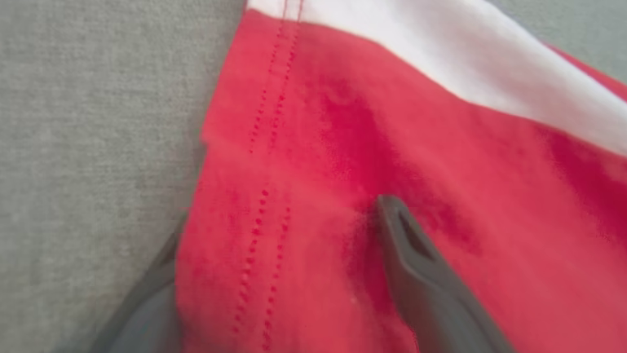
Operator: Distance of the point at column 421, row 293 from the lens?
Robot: The camera is 3.0in from the point at column 421, row 293.
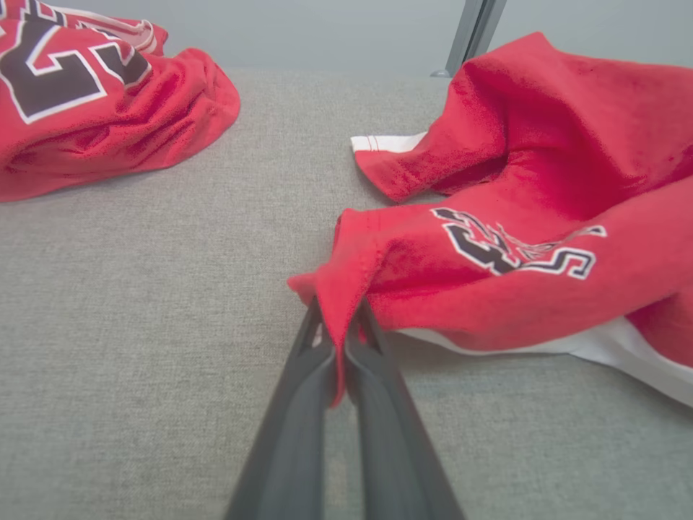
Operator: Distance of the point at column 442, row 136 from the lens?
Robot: The camera is 7.6in from the point at column 442, row 136.
